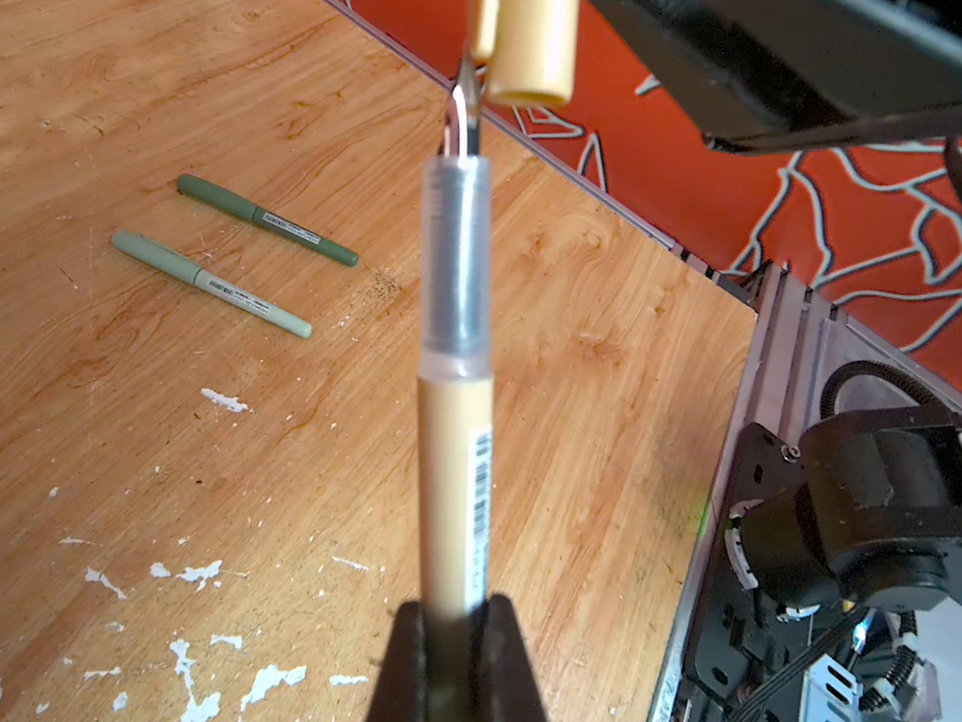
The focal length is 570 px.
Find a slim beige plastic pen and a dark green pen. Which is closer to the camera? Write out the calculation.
Slim beige plastic pen: at (456, 332), depth ≈ 8.0 cm
Dark green pen: at (190, 183), depth ≈ 41.4 cm
Comparison: 8.0 < 41.4
Answer: slim beige plastic pen
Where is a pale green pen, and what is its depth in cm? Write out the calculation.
Pixel: (139, 247)
Edge pixels: (114, 235), (311, 330)
Span in pixels = √((311 - 114)² + (330 - 235)²) = 219 px
True span ≈ 14.0 cm
Distance from the camera = focal length × true span / span in pixels = 570 × 14.0 / 219 = 36.4 cm
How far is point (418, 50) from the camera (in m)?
0.679
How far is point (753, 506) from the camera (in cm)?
38.0
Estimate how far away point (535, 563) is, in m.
0.346
